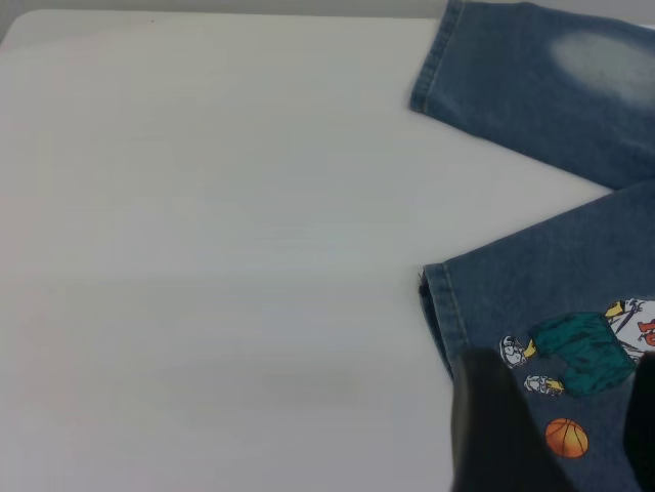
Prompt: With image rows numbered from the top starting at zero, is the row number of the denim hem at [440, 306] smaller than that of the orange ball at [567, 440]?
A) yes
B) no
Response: A

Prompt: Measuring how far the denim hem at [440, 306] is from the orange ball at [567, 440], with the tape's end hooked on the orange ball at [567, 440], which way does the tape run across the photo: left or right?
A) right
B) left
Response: B

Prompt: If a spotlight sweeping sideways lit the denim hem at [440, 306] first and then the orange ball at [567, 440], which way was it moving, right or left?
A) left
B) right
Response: B

